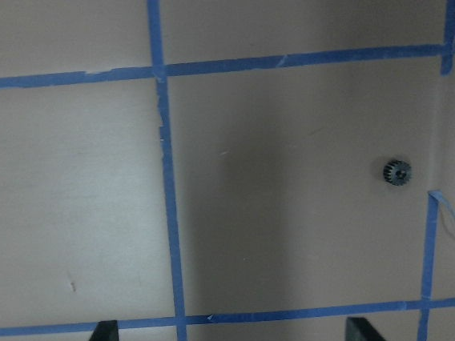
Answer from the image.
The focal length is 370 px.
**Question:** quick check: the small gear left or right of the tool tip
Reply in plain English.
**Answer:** Horizontally, the small gear is offset from the gripper to the right.

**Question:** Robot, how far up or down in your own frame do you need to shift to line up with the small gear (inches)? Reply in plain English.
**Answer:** To line the gripper up with the small gear in its own frame, it must move 2.3 in up.

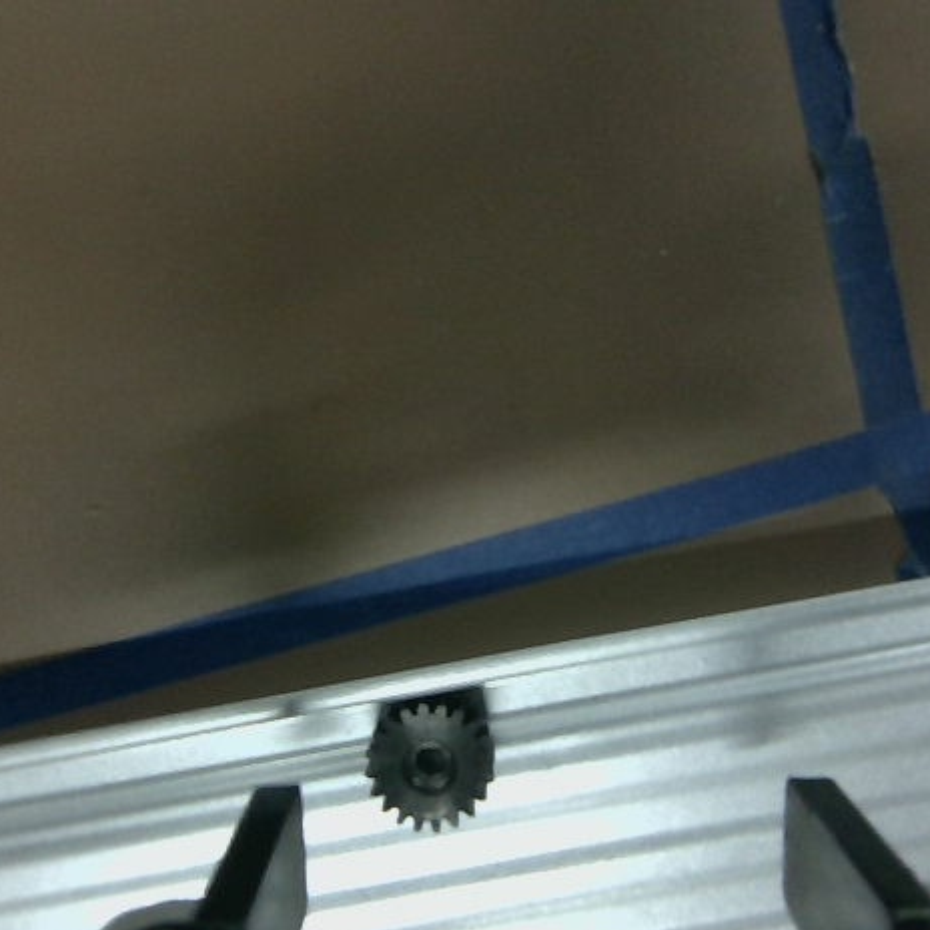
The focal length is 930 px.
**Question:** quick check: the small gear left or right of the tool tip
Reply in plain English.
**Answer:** Horizontally, the small gear is offset from the gripper to the left.

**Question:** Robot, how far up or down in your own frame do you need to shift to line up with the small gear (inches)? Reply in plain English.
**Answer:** To line the gripper up with the small gear in its own frame, it must move 0.4 in up.

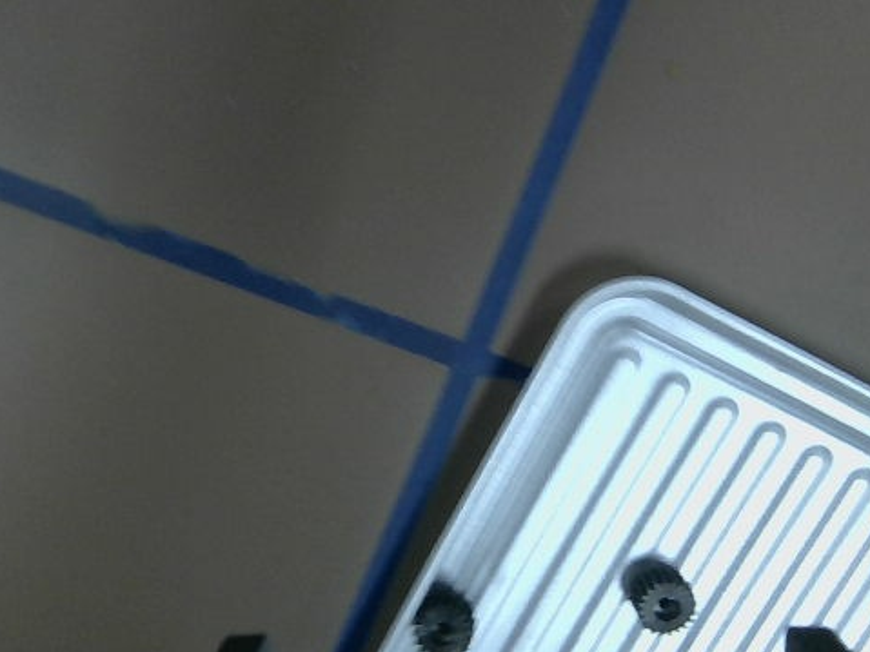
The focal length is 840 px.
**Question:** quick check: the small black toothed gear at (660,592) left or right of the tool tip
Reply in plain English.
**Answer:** Horizontally, the small black toothed gear at (660,592) is offset from the gripper to the right.

